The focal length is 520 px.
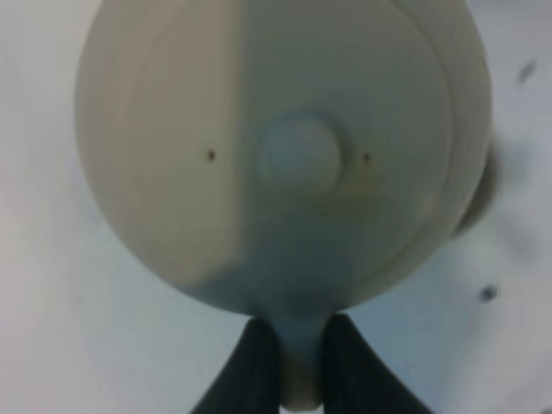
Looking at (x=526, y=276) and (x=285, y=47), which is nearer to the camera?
(x=285, y=47)

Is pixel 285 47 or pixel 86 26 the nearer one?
pixel 285 47

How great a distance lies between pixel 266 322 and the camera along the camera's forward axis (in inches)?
4.39

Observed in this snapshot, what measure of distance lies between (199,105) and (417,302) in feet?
0.56

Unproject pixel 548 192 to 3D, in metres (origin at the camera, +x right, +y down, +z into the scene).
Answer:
(0.139, -0.009, 0.266)

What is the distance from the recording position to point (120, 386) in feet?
0.80

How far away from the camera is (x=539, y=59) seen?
0.25 meters

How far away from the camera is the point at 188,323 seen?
24.3 cm

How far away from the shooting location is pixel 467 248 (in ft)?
0.86

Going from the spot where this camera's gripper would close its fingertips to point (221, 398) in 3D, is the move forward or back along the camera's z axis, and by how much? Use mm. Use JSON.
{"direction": "back", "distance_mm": 36}

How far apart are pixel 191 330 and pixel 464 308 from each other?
0.450 ft

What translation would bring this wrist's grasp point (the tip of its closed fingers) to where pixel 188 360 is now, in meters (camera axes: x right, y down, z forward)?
(-0.045, 0.040, 0.125)

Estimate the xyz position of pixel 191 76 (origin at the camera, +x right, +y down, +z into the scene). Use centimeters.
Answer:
(-2.2, -3.5, 13.6)

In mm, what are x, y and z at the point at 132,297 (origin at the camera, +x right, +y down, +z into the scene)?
(-65, 40, 238)

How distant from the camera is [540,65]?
254 mm

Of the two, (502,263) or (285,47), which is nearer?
(285,47)

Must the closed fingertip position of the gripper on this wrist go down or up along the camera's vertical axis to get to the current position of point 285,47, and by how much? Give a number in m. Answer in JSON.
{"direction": "up", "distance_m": 0.072}

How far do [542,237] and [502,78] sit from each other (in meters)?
0.08

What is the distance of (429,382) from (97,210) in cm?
18.4

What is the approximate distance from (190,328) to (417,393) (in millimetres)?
121

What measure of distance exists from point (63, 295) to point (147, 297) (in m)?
0.04

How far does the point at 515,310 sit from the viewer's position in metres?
0.27

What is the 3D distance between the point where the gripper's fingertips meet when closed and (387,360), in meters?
0.16

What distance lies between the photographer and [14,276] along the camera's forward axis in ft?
0.74

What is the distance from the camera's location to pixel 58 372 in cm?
23.6
